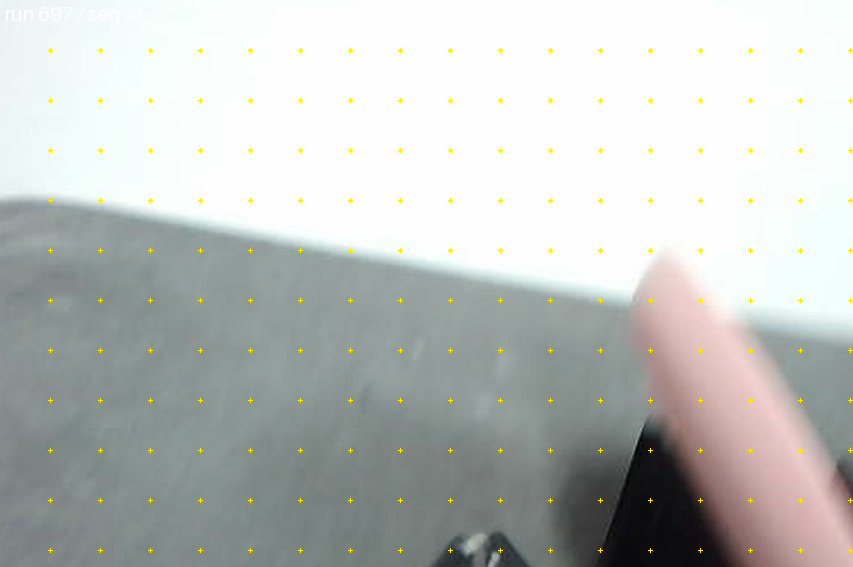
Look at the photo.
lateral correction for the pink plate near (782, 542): right 3 in
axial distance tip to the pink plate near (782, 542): 3 in
